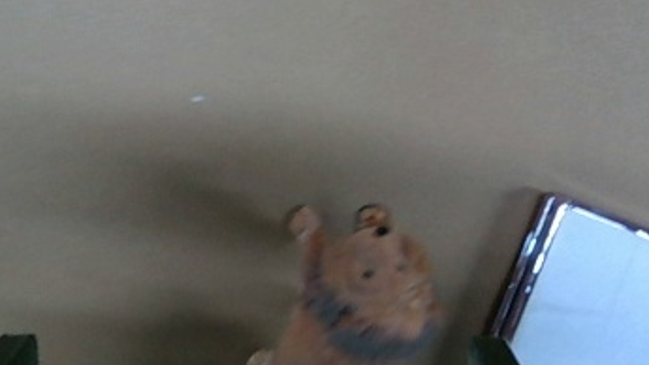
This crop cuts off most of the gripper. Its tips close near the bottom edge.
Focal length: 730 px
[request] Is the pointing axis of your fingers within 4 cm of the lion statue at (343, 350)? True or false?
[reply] True.
